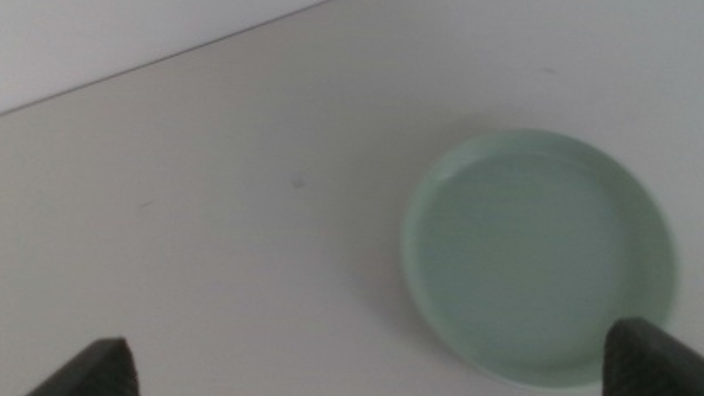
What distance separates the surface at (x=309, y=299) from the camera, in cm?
54.2 centimetres
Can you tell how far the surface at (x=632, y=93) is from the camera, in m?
0.630 metres
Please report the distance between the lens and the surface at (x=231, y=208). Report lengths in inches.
22.6 inches
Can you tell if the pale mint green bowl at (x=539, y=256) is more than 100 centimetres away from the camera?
no
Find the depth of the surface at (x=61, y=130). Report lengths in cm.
60.3 centimetres
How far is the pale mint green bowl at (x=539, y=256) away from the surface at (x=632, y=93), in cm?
17.5 centimetres
